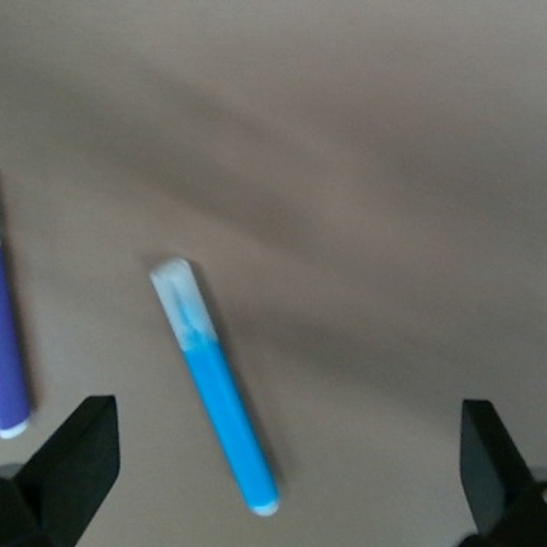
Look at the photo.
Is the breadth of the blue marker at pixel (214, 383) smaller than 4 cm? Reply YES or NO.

YES.

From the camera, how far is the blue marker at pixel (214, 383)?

24.3 cm.

